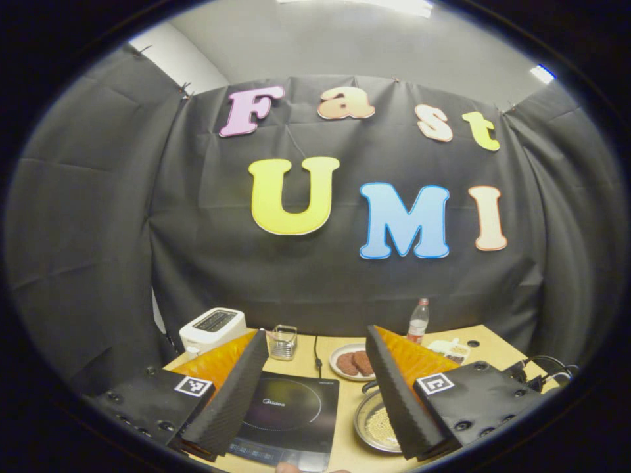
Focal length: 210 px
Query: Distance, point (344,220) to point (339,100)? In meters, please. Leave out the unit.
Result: 0.671
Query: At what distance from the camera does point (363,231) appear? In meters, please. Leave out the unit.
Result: 0.770
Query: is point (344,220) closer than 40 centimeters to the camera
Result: No.
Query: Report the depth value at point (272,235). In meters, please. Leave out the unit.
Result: 0.798
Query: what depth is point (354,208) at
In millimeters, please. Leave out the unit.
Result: 770
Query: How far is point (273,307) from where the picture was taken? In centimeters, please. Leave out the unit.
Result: 80.6
